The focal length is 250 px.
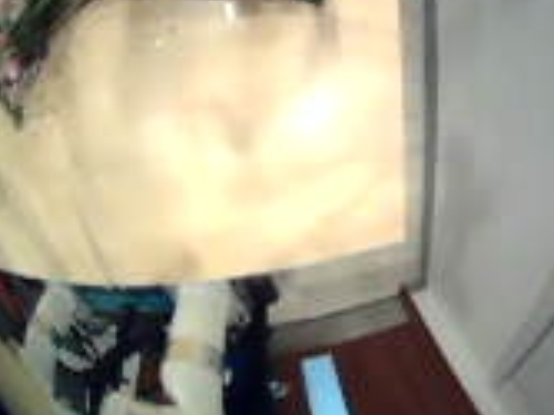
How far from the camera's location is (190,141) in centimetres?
29.6

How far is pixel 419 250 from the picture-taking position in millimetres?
1365

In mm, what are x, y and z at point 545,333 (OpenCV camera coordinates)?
(753, 483, 456)

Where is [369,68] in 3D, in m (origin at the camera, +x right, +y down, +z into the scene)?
(0.097, -0.155, 0.236)

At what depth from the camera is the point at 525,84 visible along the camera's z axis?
0.354 meters

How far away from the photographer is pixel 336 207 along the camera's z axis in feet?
1.118

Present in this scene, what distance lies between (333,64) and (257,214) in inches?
8.37

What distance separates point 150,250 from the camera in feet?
1.291

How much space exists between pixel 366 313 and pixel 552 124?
61.87 inches

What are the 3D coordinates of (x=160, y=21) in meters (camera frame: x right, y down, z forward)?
(-0.144, -0.183, 0.224)

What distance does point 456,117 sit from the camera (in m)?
0.719

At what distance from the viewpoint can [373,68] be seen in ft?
0.772

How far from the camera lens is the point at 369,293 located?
5.145ft

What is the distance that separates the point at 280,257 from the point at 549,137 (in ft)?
2.168

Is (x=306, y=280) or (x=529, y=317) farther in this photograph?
(x=306, y=280)

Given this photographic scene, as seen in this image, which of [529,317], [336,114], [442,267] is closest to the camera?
[336,114]

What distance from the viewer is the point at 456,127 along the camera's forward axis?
2.419 ft

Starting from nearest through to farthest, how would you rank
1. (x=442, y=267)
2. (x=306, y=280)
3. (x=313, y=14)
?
(x=313, y=14) < (x=442, y=267) < (x=306, y=280)

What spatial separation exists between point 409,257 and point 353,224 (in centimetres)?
126.9

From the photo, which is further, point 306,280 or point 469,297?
point 306,280

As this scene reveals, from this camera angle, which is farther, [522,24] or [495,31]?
[495,31]

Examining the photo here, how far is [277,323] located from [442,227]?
1.269 meters

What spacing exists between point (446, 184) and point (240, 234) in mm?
970
